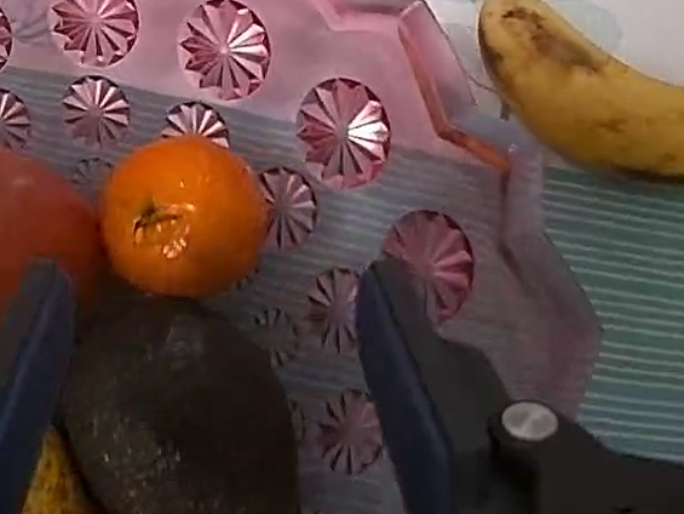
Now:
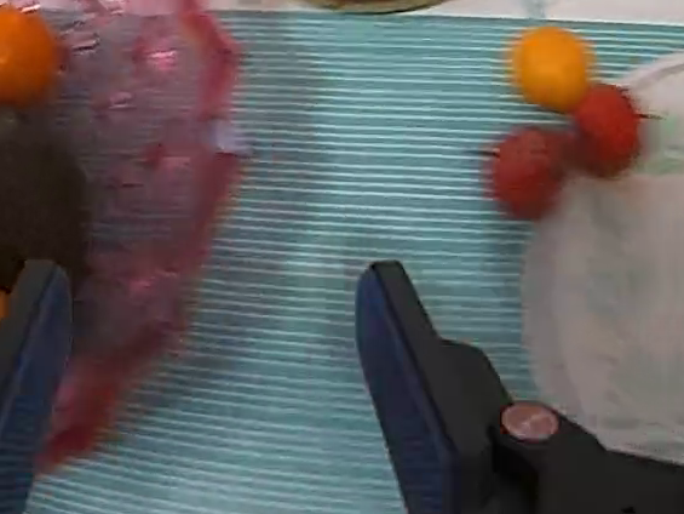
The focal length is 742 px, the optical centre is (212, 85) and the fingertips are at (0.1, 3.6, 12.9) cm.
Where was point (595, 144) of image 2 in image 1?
out of view
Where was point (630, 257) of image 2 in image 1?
out of view
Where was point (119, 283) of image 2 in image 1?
out of view
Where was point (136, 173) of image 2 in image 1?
[381, 428]
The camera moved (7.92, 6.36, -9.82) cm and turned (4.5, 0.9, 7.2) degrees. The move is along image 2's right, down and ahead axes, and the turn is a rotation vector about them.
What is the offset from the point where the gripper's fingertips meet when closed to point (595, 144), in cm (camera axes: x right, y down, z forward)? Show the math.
In image 1: out of view, so can't triangulate
Depth by eye ≈ 23.9 cm
Right of the camera ≈ 13.7 cm
Down from the camera ≈ 2.1 cm
From the fingertips = (right, down, depth) - fingertips = (13.7, 2.1, 23.9) - (0.1, 3.6, 12.9) = (13.6, -1.5, 11.0) cm
Is that point where the fingertips would close? no
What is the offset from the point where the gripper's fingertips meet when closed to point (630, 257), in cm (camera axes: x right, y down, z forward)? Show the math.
In image 1: out of view, so can't triangulate
Depth by eye ≈ 24.0 cm
Right of the camera ≈ 15.6 cm
Down from the camera ≈ 6.4 cm
From the fingertips = (right, down, depth) - fingertips = (15.6, 6.4, 24.0) - (0.1, 3.6, 12.9) = (15.5, 2.8, 11.1) cm
Is that point where the fingertips would close? no
